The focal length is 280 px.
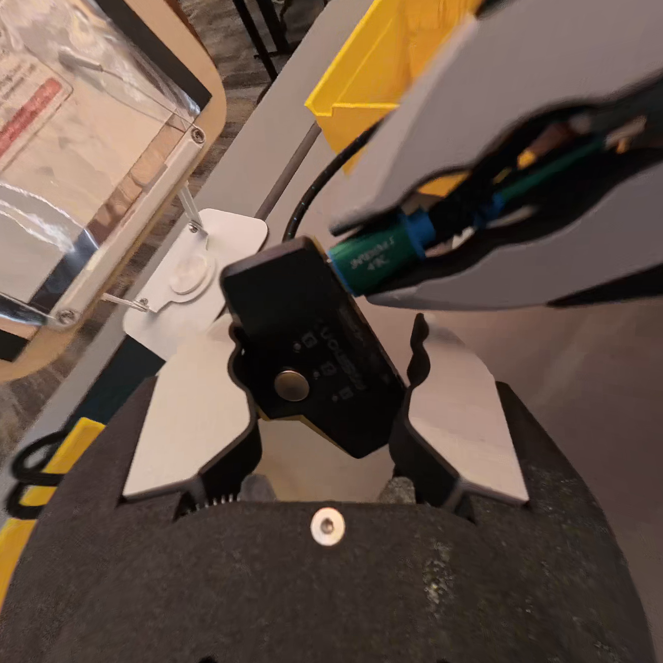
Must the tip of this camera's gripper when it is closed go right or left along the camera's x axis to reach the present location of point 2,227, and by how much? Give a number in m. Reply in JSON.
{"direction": "left", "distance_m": 0.234}

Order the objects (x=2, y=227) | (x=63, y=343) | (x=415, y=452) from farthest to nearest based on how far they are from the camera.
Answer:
(x=63, y=343)
(x=2, y=227)
(x=415, y=452)

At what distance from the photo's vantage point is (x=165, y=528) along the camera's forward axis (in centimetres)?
4.9

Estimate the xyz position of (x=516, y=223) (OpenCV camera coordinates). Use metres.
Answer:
(0.056, -0.033, 0.084)

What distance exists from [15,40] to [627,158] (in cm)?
34.5

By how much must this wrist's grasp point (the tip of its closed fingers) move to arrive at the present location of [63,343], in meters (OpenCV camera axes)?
(-0.221, 0.019, 0.086)

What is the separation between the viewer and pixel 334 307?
3.75 inches

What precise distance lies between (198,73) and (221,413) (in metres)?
0.332

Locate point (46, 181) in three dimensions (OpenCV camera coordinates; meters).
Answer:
(-0.213, -0.112, 0.208)

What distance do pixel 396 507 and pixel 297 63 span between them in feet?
2.337

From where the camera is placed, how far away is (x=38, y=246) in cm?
21.1

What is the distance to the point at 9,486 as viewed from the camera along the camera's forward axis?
1.219 feet

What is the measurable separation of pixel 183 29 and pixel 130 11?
41 millimetres

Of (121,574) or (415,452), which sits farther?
(415,452)

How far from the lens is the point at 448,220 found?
0.279 ft

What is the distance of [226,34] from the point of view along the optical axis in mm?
2574

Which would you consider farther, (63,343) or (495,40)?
(63,343)

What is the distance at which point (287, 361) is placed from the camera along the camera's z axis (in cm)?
10.4

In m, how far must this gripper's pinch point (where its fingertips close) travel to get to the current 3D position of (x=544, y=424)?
0.189

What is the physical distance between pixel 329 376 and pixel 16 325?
260 millimetres

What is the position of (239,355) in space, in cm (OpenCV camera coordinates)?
(-3.3, 0.9, 9.9)

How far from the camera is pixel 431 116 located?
65 mm

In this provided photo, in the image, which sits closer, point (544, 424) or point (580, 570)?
point (580, 570)

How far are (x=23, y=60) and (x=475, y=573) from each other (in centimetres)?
35.7

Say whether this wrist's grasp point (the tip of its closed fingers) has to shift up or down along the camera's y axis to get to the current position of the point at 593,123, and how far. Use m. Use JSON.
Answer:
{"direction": "up", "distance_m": 0.043}

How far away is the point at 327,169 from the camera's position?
6.66 inches

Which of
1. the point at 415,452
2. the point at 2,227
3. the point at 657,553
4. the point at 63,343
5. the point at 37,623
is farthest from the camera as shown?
the point at 63,343
